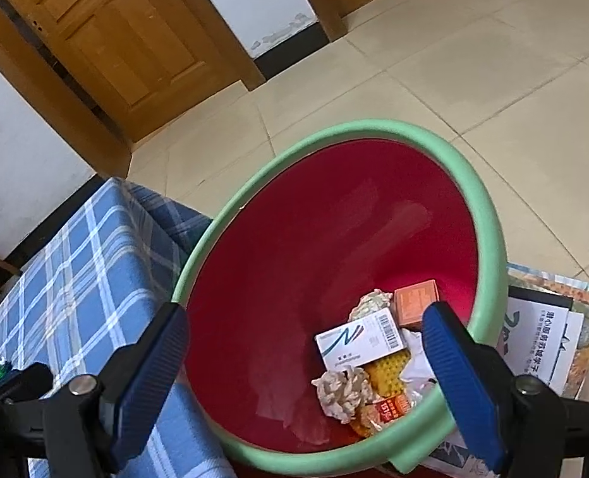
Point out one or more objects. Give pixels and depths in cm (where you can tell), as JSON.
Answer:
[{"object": "yellow packet", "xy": [387, 368], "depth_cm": 39.3}, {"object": "orange carton", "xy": [415, 304]}, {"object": "barcode", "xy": [390, 331], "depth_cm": 39.4}]

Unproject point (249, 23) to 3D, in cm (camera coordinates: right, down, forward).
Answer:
(-20.2, -94.2, 151.3)

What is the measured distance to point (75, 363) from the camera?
0.268m

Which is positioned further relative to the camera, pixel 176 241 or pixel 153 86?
pixel 153 86

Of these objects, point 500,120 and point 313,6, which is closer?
point 500,120

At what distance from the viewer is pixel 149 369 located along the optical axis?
0.290 feet

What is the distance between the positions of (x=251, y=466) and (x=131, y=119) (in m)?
2.169

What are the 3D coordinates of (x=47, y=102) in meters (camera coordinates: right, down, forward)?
(-1.202, -0.629, 1.512)

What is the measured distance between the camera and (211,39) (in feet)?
5.028

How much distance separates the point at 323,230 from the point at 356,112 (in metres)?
0.968

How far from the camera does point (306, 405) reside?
377 millimetres

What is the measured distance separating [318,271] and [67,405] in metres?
0.350

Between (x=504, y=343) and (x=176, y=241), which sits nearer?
(x=504, y=343)

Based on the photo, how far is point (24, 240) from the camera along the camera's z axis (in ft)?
6.541

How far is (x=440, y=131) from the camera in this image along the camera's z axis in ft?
3.272

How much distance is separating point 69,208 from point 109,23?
1.034 meters

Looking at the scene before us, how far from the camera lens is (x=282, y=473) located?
0.598 feet

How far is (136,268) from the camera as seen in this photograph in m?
0.303
